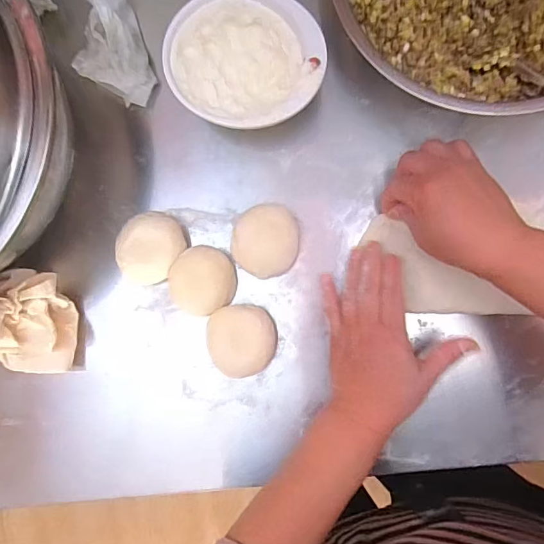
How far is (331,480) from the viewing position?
1.138ft

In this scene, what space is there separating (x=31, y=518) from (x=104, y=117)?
1300mm

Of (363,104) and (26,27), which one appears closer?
(26,27)

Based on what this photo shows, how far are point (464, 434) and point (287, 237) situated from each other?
0.824 ft

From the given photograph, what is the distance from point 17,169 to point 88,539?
1.34 metres

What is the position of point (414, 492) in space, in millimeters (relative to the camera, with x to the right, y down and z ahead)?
(271, 418, 855)

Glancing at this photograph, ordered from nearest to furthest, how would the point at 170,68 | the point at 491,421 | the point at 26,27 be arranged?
the point at 26,27
the point at 170,68
the point at 491,421

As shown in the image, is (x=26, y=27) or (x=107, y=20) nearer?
(x=26, y=27)

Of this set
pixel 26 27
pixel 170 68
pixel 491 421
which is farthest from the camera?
pixel 491 421

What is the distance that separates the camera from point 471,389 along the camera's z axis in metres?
0.43

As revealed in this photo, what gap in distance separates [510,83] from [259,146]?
0.22 metres

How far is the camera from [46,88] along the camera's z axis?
346 mm

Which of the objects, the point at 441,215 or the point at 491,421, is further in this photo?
the point at 491,421

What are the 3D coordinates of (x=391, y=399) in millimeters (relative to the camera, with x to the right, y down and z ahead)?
(97, 103, 366)

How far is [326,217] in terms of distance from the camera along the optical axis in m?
0.44

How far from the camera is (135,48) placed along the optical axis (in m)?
0.44

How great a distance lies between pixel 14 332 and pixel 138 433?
0.651 feet

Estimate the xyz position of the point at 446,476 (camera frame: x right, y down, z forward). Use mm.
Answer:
(334, 392, 863)

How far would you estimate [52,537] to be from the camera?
1.31 meters

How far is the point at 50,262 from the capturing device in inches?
19.06

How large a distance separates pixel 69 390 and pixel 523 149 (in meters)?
0.52

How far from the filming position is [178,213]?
17.71 inches

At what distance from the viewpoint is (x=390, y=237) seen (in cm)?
42.2
